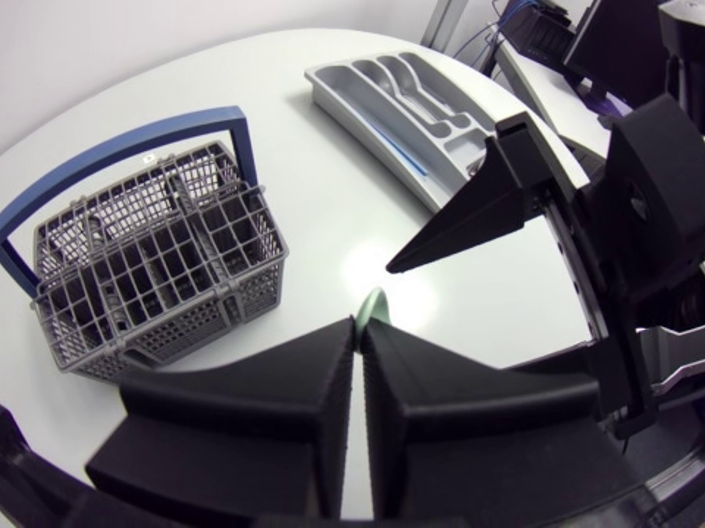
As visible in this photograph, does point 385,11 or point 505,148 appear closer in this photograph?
point 505,148

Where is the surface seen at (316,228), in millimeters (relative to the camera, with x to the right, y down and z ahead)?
(-45, -45, 414)

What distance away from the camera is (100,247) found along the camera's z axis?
21.4 centimetres

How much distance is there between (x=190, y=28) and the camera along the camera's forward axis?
1.653 ft

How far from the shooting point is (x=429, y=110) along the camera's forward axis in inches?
22.81

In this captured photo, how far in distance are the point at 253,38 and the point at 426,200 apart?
0.558 meters

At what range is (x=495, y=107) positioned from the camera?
2.199 feet

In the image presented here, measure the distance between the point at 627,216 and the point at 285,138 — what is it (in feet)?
1.531

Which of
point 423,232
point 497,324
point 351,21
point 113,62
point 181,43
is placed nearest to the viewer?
point 423,232

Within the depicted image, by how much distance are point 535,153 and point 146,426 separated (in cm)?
16.6

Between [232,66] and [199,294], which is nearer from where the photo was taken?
[199,294]

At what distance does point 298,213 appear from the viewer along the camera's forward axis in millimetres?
419

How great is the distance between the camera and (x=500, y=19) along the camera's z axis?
975 millimetres

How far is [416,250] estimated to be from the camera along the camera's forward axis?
160 millimetres

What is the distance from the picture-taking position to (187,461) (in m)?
0.037

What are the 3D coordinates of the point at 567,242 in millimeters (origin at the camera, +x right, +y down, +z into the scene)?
(95, -8, 126)

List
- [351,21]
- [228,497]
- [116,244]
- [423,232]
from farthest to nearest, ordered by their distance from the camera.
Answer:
[351,21]
[116,244]
[423,232]
[228,497]

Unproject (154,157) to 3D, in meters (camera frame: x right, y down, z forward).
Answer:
(-0.291, -0.150, 0.408)

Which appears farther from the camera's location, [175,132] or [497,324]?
[497,324]

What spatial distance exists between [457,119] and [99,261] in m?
0.583

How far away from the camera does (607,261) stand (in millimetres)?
102

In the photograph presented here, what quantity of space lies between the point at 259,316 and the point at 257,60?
519 mm

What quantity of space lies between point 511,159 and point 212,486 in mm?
154
